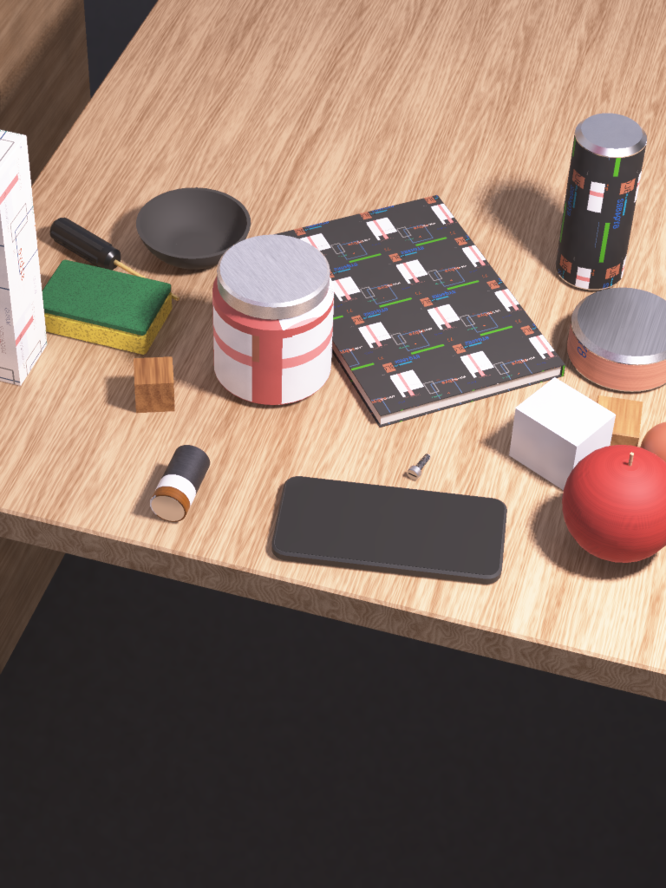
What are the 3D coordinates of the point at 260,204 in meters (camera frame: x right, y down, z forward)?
(-0.059, -0.194, 1.537)

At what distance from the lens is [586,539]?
48.87 inches

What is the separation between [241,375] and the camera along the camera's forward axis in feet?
4.43

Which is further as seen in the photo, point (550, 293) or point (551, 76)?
point (551, 76)

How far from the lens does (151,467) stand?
1.32m

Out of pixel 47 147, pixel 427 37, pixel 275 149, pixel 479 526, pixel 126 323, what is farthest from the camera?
pixel 47 147

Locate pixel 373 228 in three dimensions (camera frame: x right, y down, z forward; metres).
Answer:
(0.032, -0.170, 1.499)

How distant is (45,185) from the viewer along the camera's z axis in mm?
1546

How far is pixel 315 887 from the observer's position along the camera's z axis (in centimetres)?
216.2

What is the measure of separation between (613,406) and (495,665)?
1093 millimetres

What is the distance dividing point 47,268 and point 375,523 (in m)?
0.37

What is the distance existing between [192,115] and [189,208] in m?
0.15

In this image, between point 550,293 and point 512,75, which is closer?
point 550,293

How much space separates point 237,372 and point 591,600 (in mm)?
301

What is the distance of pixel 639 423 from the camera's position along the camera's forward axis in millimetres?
1338

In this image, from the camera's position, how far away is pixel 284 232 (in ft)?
4.89

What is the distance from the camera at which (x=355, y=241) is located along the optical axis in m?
1.49
